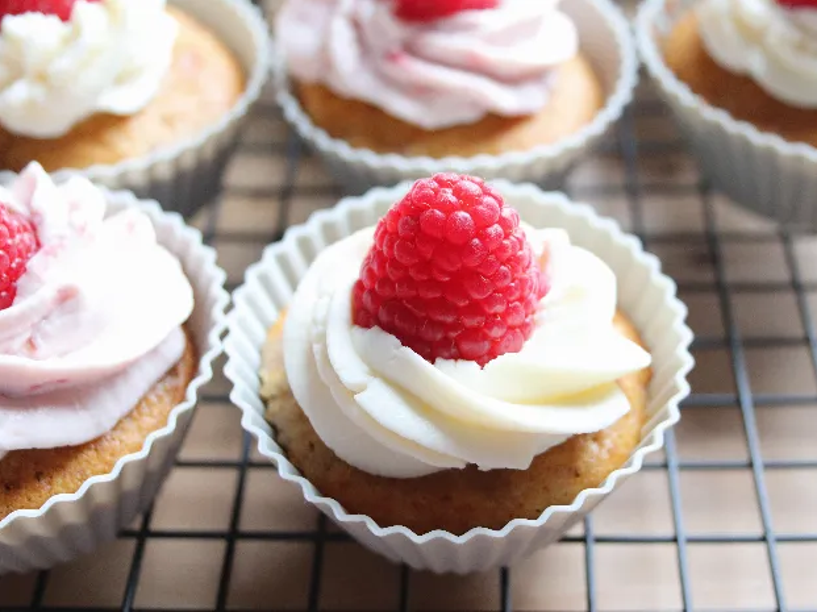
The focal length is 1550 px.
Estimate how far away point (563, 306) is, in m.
0.228
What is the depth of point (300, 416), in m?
0.232
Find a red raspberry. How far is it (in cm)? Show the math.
Position in the image: (451, 273)
Endpoints: (400, 202), (507, 352)
Size in the image = sqrt((507 - 400)^2 + (352 - 202)^2) = 184 px
Physical size: about 2.5 cm
Distance from the camera = focal length * physical size / size in the image = 1550 * 2.5 / 184 = 21.1 cm
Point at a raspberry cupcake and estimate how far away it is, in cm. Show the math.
Position in the image: (455, 367)
Endpoints: (226, 367), (688, 363)
Size in the image = sqrt((688 - 226)^2 + (367 - 363)^2) = 462 px
Physical size: about 6.6 cm
Distance from the camera = focal length * physical size / size in the image = 1550 * 6.6 / 462 = 22.1 cm
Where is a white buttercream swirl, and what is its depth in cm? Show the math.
Position in the image: (458, 394)
Endpoints: (290, 381), (650, 359)
Size in the image = sqrt((650 - 290)^2 + (381 - 359)^2) = 361 px
Physical size: about 5.1 cm
Distance from the camera = focal length * physical size / size in the image = 1550 * 5.1 / 361 = 21.9 cm
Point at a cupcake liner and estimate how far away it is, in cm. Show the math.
Position in the image: (533, 209)
Endpoints: (229, 371), (691, 363)
Size in the image = sqrt((691 - 229)^2 + (371 - 363)^2) = 462 px
Physical size: about 7.4 cm
Distance from the camera = focal length * physical size / size in the image = 1550 * 7.4 / 462 = 24.8 cm
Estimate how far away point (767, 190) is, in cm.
28.6
